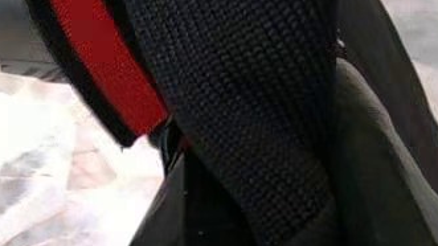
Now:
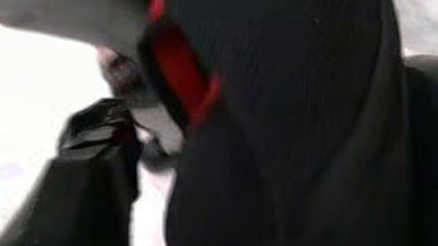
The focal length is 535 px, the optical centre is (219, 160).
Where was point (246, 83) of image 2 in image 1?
moved
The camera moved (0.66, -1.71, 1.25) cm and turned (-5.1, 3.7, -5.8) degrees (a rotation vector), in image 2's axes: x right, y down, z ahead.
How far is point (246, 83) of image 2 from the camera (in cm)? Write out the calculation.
In image 1: it moved, so can't triangulate
Estimated depth ≈ 6.8 cm
